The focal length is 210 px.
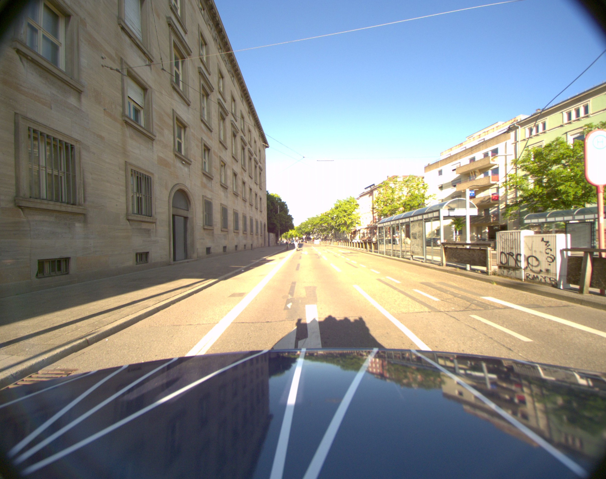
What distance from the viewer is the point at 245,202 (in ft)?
87.8

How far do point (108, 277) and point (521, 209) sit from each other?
4117 centimetres

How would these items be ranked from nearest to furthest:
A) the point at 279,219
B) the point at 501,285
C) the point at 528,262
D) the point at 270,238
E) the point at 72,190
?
the point at 528,262, the point at 501,285, the point at 72,190, the point at 270,238, the point at 279,219

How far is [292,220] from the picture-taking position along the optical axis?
229 feet

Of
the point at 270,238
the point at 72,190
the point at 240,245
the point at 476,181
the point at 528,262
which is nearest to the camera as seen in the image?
the point at 528,262

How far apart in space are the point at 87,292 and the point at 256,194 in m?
28.6

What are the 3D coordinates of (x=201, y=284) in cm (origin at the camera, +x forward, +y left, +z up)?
(794, 383, -158)

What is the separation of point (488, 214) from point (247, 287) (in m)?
38.9

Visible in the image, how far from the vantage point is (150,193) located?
1023 cm

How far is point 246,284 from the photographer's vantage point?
8.26m

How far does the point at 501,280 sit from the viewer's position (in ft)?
21.9

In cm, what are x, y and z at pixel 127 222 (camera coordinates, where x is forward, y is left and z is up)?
(883, 733, 82)

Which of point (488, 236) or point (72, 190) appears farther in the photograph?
point (488, 236)

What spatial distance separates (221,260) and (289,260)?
5021 millimetres

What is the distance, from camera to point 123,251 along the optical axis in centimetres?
873

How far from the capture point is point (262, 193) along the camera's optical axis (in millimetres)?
36981

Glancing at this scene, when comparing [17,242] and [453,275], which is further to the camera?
[453,275]

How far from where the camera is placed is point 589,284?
4635mm

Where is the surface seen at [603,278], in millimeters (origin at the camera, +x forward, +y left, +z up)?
(4436, -6234, -765)

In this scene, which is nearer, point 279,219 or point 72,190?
point 72,190

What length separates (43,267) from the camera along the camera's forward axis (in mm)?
6205

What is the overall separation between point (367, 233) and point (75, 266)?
6508 cm

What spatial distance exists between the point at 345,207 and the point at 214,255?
172ft
